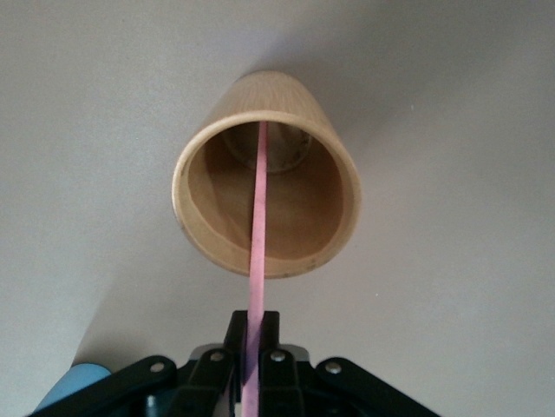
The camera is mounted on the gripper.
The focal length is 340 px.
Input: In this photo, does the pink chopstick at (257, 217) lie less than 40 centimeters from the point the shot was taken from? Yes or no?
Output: yes
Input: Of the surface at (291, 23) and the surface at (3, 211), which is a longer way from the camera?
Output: the surface at (3, 211)
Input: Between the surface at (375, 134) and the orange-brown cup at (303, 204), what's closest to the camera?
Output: the orange-brown cup at (303, 204)
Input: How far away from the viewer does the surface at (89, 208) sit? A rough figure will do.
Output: ~29 centimeters
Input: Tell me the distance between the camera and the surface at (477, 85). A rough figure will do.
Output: ~25 centimeters
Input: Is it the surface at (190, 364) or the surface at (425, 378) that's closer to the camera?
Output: the surface at (190, 364)
